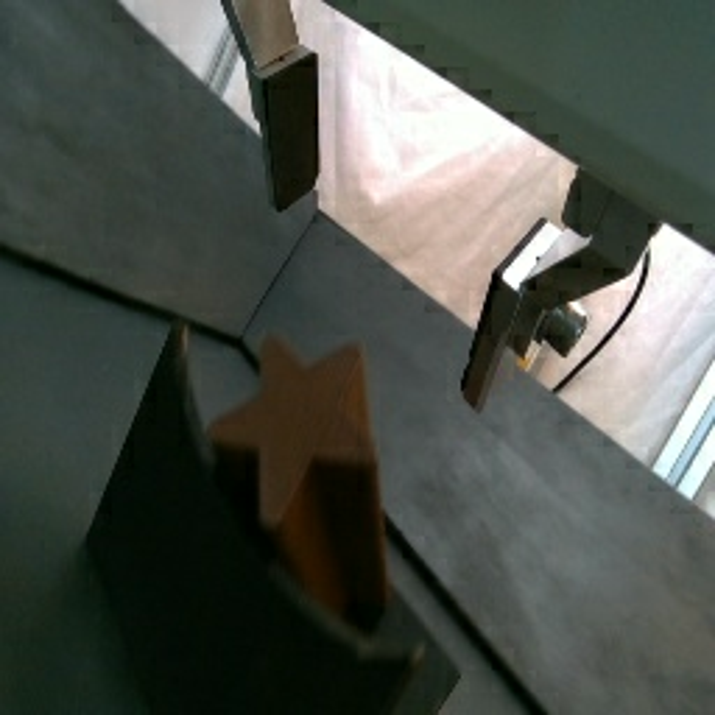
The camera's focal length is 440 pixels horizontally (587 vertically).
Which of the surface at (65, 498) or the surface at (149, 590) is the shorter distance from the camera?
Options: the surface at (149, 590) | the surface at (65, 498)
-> the surface at (149, 590)
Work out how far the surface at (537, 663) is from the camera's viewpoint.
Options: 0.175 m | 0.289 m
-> 0.289 m
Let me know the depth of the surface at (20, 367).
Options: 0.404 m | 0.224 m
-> 0.224 m
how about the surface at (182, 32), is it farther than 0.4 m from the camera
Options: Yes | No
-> Yes
